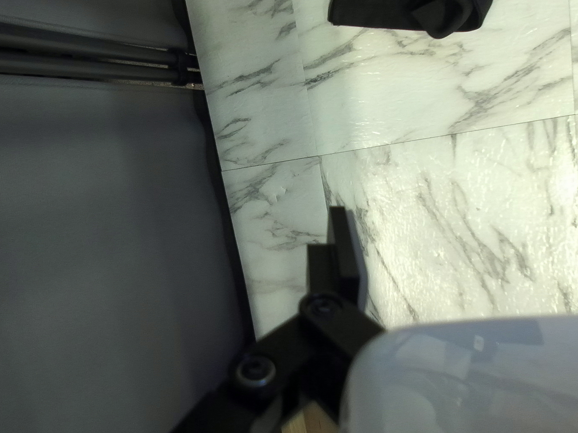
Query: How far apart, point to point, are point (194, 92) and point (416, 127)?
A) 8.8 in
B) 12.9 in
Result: B) 12.9 in
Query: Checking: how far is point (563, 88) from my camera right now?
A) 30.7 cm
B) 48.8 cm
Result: B) 48.8 cm
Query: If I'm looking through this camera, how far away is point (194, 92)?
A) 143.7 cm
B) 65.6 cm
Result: B) 65.6 cm
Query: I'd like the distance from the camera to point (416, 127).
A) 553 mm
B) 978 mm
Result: A) 553 mm
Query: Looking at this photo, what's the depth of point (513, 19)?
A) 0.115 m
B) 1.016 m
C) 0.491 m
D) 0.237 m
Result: C) 0.491 m
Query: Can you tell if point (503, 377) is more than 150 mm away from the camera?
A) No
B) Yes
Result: A) No
